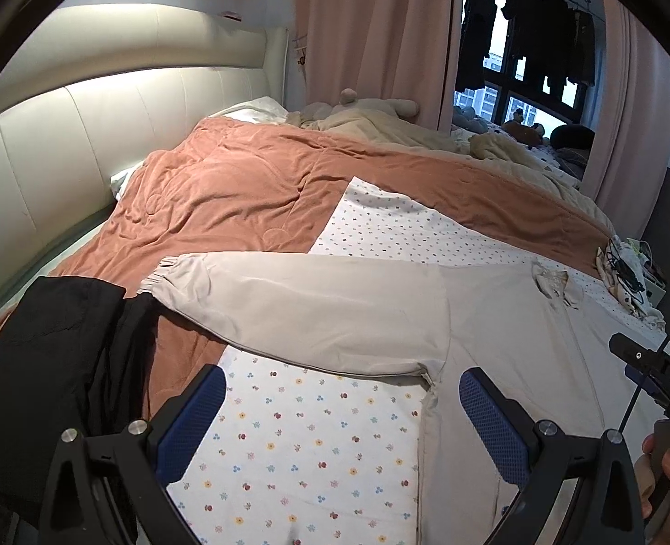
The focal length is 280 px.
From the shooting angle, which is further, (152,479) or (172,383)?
(172,383)

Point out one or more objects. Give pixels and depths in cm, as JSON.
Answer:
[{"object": "dotted sheet", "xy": [305, 454], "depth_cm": 23.6}]

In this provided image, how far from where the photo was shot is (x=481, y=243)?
25.33 inches

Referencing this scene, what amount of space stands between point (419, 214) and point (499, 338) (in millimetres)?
385

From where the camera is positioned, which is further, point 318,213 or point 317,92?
point 317,92

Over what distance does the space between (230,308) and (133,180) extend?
50.6 centimetres

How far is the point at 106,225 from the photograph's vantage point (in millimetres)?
515

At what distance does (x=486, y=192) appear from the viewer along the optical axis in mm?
690

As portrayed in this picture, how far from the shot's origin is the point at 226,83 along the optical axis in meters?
0.925

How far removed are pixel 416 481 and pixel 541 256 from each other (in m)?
0.711

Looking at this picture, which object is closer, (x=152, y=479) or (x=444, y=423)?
(x=152, y=479)

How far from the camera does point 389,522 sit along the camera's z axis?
18.2 cm

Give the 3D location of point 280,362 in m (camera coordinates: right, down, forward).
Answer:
(-0.065, 0.108, 0.323)

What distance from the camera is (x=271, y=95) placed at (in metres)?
1.292

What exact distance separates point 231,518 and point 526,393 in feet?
1.255

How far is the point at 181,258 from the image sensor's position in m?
0.436

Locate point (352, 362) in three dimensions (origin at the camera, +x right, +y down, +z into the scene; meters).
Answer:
(0.022, 0.110, 0.336)

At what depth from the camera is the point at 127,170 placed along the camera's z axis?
58.6 cm
